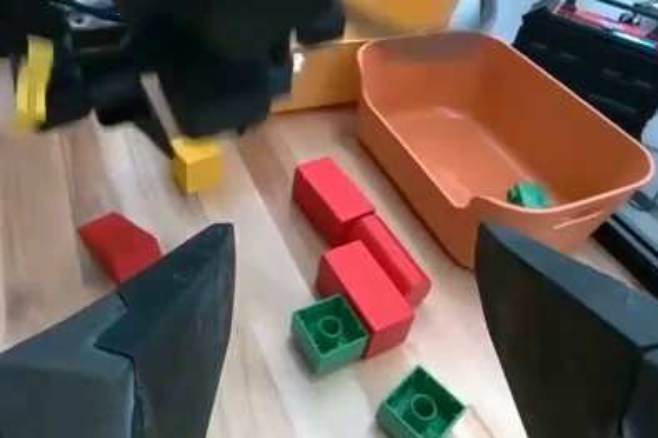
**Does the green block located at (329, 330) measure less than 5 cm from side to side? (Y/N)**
Y

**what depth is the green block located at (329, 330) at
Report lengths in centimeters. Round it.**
31

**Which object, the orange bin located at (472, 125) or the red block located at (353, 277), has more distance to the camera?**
orange bin

